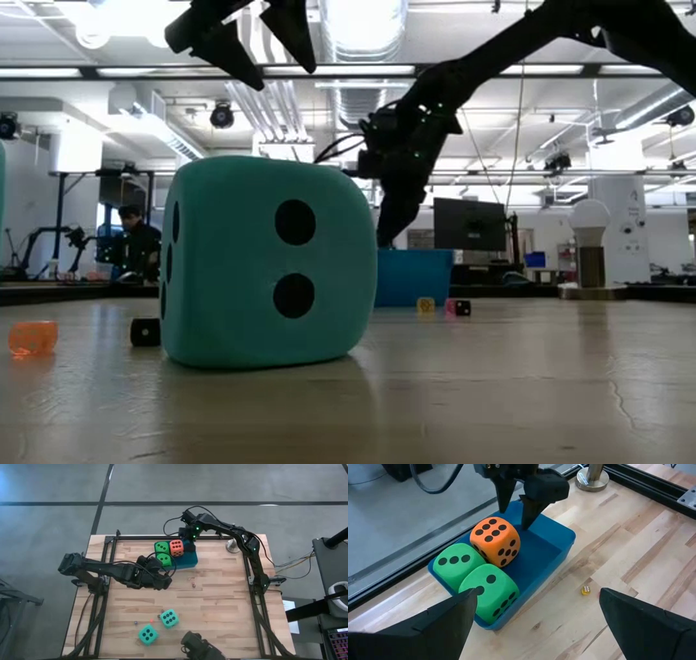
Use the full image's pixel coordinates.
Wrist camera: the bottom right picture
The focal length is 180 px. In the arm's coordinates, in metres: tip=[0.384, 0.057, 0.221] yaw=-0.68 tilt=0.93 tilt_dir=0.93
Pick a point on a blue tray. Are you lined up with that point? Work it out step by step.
Blue tray: pixel (562, 537)
Where the gripper would land if lowered vertically: (537, 649)
Offset right in the image ≈ 0.065 m
Offset up in the image ≈ 0.219 m
Image right, in the arm's axes = (cos(yaw), sin(yaw)) = (cos(-0.68), sin(-0.68)) = (0.778, -0.629)
Image up, in the arm's axes = (-sin(yaw), cos(yaw)) = (0.629, 0.778)
Move = offset right * image right + offset up * image up = 0.065 * (0.778, -0.629) + 0.219 * (0.629, 0.778) = (0.188, 0.129) m
Goal = tip + move = (0.384, 0.057) + (0.188, 0.129) = (0.572, 0.186) m
Distance to move = sqrt(0.188^2 + 0.129^2) = 0.228 m
Lined up (within 0.02 m)? 0.228 >= 0.02, so no
